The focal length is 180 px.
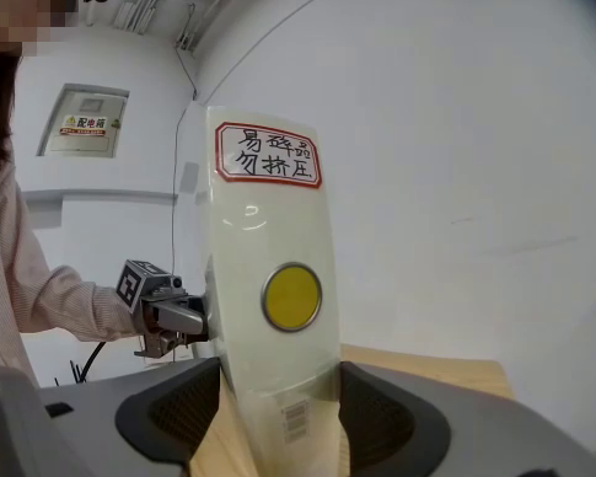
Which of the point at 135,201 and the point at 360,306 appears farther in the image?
the point at 135,201

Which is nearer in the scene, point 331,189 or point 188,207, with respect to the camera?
point 331,189

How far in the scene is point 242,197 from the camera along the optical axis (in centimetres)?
7.4

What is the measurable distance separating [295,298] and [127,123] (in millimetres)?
1428

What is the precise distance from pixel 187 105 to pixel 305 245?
160.9cm

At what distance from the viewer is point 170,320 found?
0.668 ft

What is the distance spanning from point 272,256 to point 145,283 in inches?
10.79

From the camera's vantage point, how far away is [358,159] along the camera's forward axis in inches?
18.71

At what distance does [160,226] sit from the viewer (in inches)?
35.20

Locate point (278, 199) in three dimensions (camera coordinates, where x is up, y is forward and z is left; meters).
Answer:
(0.017, 0.082, 0.008)

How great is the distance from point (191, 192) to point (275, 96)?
72.9 centimetres

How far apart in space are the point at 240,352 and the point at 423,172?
1.584 feet

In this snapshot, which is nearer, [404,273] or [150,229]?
[404,273]

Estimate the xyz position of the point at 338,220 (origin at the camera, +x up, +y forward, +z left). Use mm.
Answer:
(49, 504, -110)

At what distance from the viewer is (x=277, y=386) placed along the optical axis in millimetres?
69

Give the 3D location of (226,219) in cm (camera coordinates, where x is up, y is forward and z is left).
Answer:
(0.8, 7.1, 2.8)

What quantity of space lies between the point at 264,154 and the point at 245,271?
0.05 meters

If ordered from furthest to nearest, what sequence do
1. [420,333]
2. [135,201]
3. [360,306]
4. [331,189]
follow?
[135,201]
[331,189]
[360,306]
[420,333]

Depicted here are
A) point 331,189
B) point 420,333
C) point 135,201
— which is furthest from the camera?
point 135,201

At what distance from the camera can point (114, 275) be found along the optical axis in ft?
2.17

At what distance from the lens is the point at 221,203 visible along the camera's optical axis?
0.07 meters

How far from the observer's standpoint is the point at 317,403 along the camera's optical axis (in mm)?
75

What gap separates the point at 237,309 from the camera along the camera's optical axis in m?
0.07
